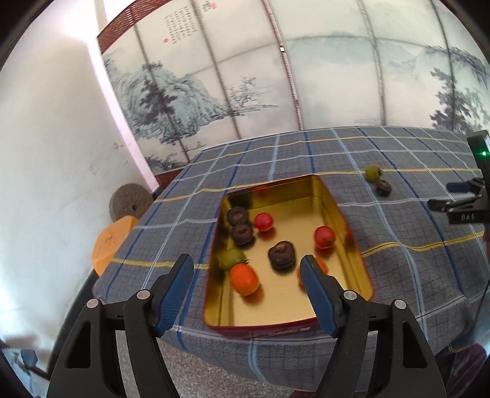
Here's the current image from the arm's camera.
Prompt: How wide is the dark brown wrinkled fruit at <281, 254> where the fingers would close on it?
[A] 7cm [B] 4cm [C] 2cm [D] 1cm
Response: B

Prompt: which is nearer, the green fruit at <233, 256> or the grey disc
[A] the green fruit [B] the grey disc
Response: A

